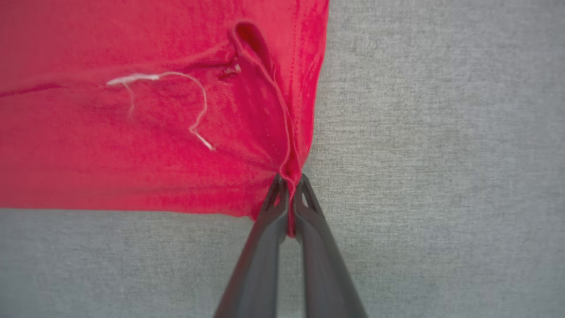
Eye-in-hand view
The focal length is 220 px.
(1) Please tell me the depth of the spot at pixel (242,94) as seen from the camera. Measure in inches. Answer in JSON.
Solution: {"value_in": 4.0}
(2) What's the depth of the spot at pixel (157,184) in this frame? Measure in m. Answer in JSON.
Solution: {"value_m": 0.108}
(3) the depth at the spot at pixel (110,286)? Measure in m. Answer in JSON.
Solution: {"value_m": 0.116}
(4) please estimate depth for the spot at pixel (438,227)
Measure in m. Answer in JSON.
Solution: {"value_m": 0.109}
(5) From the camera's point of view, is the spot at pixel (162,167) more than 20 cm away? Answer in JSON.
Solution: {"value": false}
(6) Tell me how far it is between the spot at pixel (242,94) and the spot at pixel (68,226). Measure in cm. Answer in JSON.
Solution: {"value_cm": 11.9}
